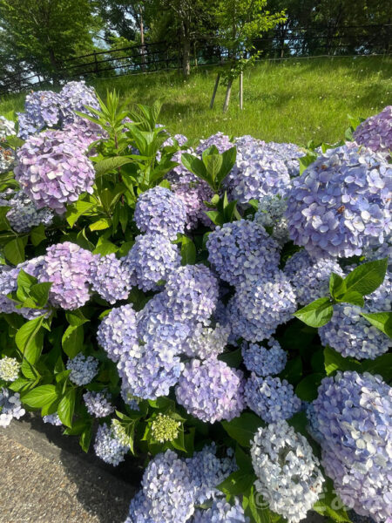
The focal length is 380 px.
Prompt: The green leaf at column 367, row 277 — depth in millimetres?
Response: 788mm

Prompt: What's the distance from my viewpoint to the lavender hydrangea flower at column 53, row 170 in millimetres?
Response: 894mm

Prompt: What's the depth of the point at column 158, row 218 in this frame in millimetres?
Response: 968mm

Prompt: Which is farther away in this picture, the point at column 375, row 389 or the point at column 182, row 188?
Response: the point at column 182, row 188

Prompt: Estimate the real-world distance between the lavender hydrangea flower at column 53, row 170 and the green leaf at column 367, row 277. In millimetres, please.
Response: 737mm

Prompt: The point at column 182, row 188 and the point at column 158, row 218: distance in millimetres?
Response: 198mm

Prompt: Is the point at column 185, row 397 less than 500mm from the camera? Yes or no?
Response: no

